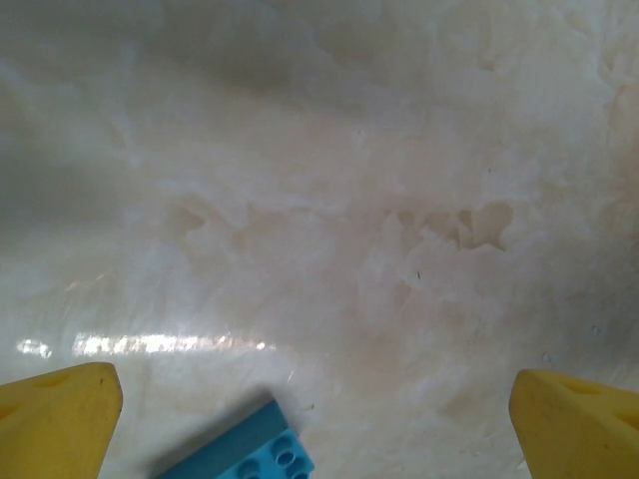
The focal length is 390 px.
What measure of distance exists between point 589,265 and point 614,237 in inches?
1.04

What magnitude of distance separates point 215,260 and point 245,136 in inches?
1.87

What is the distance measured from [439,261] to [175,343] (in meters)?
0.129

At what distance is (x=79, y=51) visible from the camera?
112 millimetres

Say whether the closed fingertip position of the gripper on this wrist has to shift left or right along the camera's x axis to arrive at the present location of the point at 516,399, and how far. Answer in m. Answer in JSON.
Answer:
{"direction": "right", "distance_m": 0.048}

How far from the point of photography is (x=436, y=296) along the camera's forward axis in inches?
8.03

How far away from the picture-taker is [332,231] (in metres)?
0.166

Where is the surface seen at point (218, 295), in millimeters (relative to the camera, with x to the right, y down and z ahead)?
(-37, 21, 153)

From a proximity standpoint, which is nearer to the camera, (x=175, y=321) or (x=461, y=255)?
(x=175, y=321)

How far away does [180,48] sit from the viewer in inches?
4.83

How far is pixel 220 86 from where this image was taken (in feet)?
0.429

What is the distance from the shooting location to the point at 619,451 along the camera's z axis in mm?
63

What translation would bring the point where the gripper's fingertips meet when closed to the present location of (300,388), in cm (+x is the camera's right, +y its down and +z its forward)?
(-0.7, 3.4, 9.1)

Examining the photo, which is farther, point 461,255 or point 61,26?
point 461,255

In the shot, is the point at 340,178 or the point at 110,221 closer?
the point at 110,221

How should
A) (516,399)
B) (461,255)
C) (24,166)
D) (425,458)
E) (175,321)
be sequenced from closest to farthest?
(516,399)
(24,166)
(175,321)
(461,255)
(425,458)

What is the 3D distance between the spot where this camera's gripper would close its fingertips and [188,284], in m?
0.073

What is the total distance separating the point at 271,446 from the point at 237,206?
0.101 metres

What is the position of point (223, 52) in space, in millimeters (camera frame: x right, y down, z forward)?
(-29, -63, 128)

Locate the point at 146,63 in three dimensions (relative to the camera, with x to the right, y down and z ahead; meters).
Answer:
(-0.051, -0.055, 0.120)

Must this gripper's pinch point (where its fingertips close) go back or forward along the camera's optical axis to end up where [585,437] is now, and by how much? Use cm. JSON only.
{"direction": "back", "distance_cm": 2.4}

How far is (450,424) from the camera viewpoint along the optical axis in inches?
9.61

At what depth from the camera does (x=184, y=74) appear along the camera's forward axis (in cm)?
12.5

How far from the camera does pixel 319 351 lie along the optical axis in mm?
182

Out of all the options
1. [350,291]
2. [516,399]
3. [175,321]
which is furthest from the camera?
[350,291]

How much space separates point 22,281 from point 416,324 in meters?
0.170

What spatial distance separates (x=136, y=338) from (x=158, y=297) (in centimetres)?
1.8
